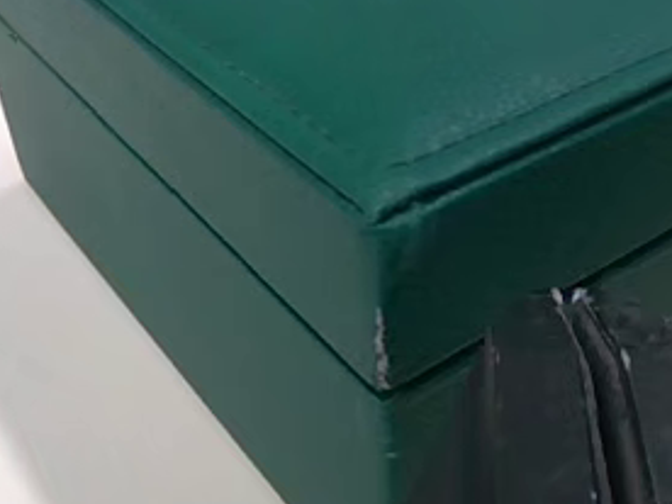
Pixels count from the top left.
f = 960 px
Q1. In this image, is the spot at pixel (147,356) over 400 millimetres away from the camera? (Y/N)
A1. N

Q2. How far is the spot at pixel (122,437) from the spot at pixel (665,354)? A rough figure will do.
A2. Roughly 138 millimetres

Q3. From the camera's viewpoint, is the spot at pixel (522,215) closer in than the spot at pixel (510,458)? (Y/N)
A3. N

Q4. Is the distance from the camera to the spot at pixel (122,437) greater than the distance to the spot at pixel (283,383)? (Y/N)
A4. Y

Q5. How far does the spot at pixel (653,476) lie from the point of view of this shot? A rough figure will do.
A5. Roughly 62 millimetres

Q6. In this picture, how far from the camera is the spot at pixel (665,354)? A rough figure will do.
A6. Roughly 73 millimetres

